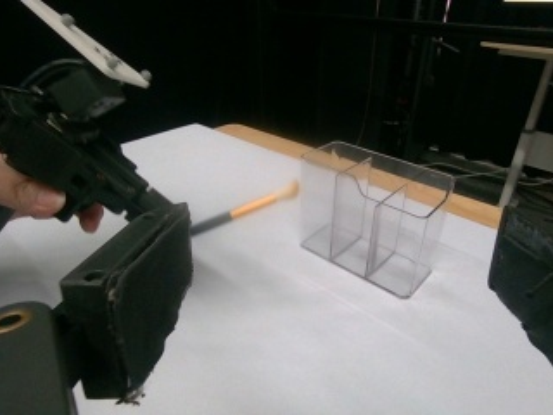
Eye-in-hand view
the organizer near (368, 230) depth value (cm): 32.9
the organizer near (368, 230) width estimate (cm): 13.2
